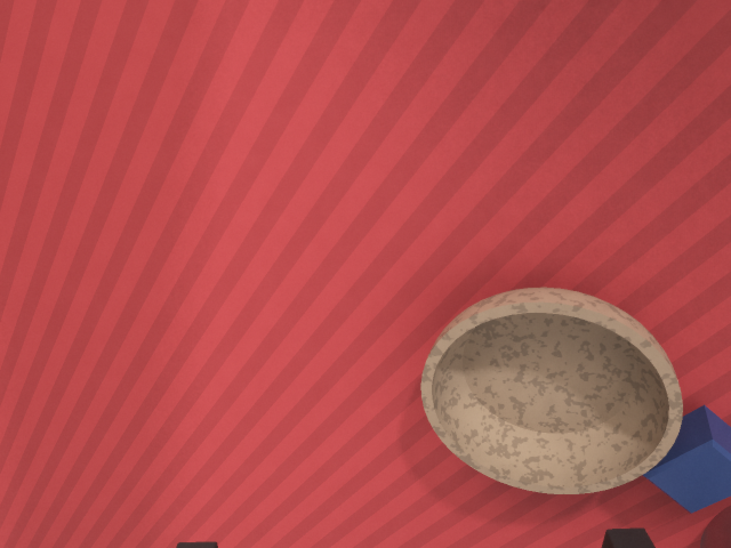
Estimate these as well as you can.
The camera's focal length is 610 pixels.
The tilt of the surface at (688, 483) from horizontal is 0°.
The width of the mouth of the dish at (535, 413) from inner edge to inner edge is 2.8 inches.
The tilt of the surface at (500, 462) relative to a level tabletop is 84°.
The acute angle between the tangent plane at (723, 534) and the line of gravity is 4°.
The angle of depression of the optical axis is 55°.
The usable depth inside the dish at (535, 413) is 0.7 inches.
